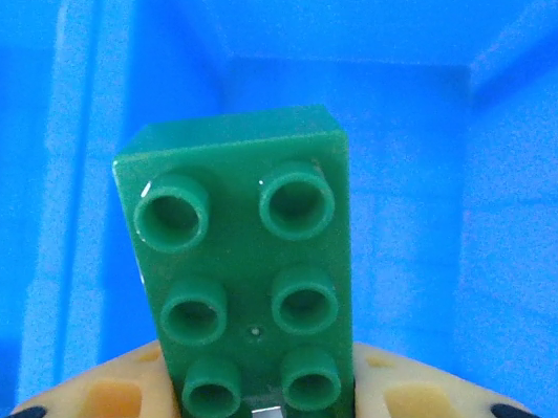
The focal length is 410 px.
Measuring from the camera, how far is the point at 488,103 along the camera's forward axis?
193 mm

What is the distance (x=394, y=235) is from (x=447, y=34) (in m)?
0.097

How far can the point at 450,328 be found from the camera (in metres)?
0.206

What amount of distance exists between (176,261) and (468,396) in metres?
0.051

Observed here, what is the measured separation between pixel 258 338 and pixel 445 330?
16.8 centimetres

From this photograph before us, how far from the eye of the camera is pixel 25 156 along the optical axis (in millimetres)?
226

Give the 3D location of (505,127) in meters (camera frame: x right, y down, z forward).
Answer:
(0.096, -0.035, 0.178)

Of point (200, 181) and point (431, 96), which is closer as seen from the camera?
point (200, 181)

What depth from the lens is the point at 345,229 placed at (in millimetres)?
61

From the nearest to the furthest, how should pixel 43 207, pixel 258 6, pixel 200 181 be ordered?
pixel 200 181, pixel 43 207, pixel 258 6

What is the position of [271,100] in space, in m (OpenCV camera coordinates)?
(-0.004, -0.058, 0.217)

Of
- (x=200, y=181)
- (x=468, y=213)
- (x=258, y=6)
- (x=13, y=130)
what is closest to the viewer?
(x=200, y=181)

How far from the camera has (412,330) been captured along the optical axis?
0.208 meters

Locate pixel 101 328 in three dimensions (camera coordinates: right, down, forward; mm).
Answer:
(-49, 33, 110)

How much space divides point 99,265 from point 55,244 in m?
0.013

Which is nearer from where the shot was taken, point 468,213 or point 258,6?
point 258,6

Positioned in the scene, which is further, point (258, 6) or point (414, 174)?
point (414, 174)

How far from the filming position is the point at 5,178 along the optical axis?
0.226 metres

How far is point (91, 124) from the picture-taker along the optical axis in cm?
11.1

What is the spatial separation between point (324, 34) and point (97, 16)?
119 mm

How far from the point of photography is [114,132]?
0.365 ft

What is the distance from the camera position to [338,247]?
2.43 inches

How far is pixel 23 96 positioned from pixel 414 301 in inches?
9.49
